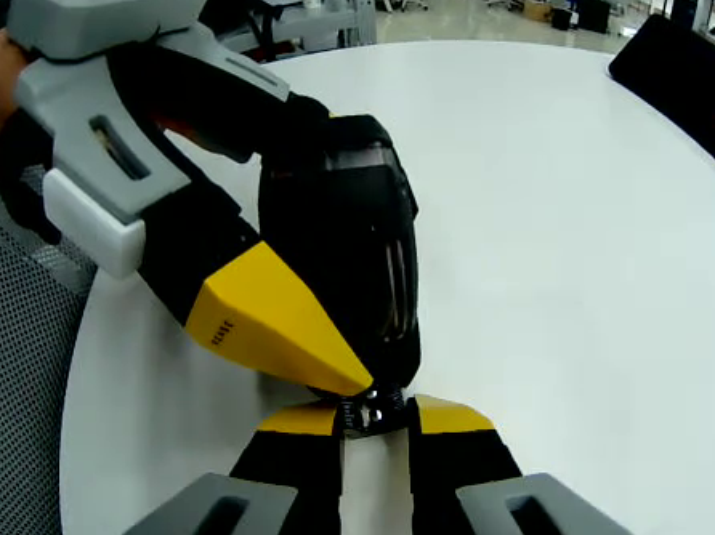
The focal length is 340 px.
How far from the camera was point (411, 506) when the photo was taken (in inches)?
3.97

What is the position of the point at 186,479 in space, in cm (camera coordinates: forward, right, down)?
(11.0, -7.2, 9.1)

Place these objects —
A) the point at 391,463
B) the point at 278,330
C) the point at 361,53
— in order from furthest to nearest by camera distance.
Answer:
the point at 361,53 > the point at 391,463 > the point at 278,330

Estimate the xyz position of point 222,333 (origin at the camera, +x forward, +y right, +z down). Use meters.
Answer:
(0.081, -0.034, 0.017)

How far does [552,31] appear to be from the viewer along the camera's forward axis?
9.095ft

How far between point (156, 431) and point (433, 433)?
122mm

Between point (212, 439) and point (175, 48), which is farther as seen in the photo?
point (212, 439)

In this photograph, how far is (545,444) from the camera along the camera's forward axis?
0.349 feet

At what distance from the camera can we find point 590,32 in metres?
2.899

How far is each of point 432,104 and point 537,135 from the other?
94 millimetres

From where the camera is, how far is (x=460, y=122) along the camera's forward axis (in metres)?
0.243

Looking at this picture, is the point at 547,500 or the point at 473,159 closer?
the point at 547,500

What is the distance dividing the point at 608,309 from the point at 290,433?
0.153m

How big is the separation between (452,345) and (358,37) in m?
0.879

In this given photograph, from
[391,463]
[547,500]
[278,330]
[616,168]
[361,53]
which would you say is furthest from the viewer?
[361,53]

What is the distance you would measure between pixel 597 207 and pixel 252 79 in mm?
209

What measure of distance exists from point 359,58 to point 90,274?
1.183ft

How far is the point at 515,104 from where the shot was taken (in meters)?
0.258

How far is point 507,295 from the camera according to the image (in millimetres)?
150

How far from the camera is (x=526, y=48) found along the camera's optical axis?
0.365 metres

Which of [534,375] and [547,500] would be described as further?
[534,375]

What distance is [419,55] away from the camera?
34.7 cm

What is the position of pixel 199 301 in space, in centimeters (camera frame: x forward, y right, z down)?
(7.6, -3.8, 0.9)
